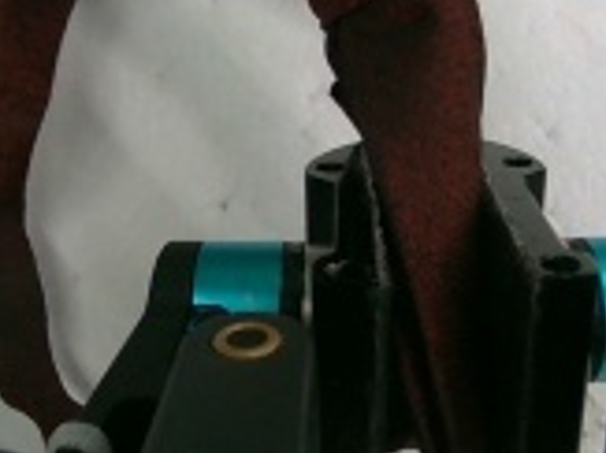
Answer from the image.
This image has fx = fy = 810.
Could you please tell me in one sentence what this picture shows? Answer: The picture shows a black gripper with teal parts and a dark red, fabric-like strip between its jaws, against a pale background.
From the point at (27, 376), how far is the point at (169, 154)? Use a full sentence. Answer: The real-world distance between the point at (27, 376) and the point at (169, 154) is approximately 4.6 cm.
How far away from the viewer does the point at (392, 16) sit? Use a full sentence. Answer: From the viewpoint of this photo, the point at (392, 16) is 8.5 cm away.
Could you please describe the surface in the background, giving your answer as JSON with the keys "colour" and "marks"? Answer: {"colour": "whitish grey", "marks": "a few small dark specks"}
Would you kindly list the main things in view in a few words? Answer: Black gripper parts, teal cylinders, dark red fabric-like material, pale surface
Need the farther of the point at (169, 154) and the point at (589, 258) from the camera. Use a full sentence. Answer: Checking the point at (169, 154) against the point at (589, 258), the farther from the camera turns out to be the point at (169, 154).
How far is the point at (392, 16) to the point at (377, 328)? Use a full sentence. Answer: Taking depth into account, the point at (392, 16) and the point at (377, 328) are 3.3 cm apart.
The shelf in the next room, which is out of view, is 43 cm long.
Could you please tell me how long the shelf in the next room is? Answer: The shelf in the next room is 43 cm long.
